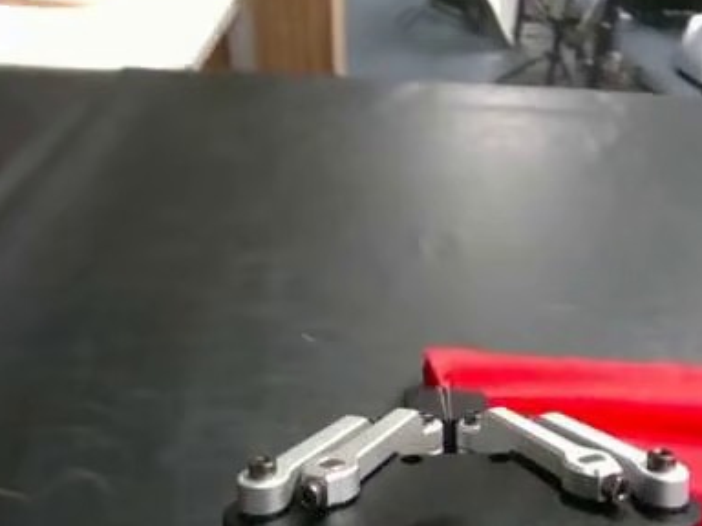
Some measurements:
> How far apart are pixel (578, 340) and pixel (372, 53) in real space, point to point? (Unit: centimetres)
Approx. 270.8 centimetres.
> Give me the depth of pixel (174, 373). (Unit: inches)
Approx. 9.8 inches.
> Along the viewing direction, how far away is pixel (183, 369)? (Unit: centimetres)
Approx. 25.2 centimetres.
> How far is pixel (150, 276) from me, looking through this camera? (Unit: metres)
Approx. 0.297 metres.
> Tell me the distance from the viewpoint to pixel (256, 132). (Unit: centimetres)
Approx. 41.5 centimetres.
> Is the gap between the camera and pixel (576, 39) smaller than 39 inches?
No.
